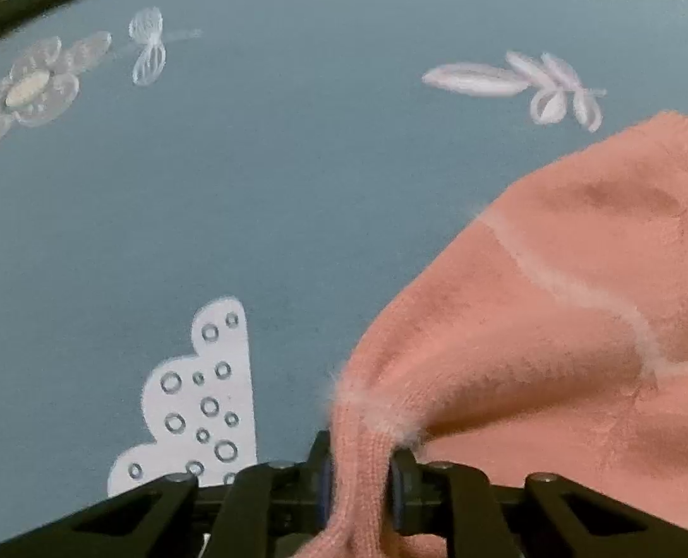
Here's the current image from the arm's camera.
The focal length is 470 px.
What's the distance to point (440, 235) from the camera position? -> 0.214 m.
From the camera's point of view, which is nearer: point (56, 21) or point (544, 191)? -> Point (544, 191).
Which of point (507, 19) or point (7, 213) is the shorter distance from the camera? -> Point (7, 213).
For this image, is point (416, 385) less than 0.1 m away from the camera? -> No.
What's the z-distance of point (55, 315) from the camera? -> 0.210 m.
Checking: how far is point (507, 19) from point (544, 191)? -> 0.186 m.
